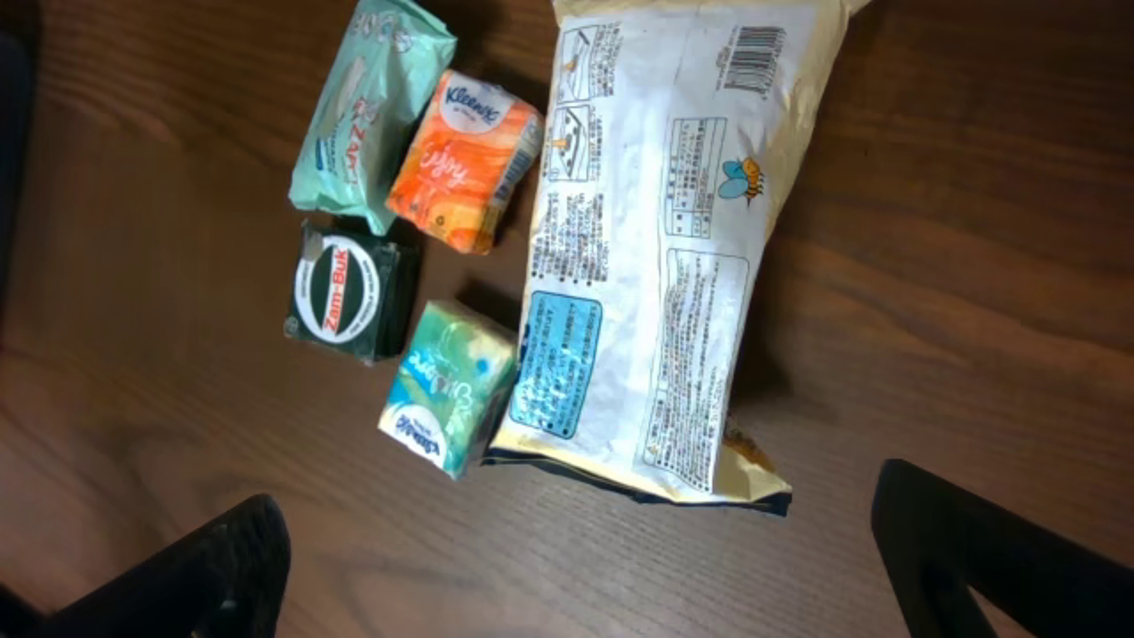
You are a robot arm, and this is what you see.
For the small orange packet, the width is 5.2 cm.
The maximum extent of the small orange packet is roughly 7.4 cm.
The small orange packet is at a depth of 26.0 cm.
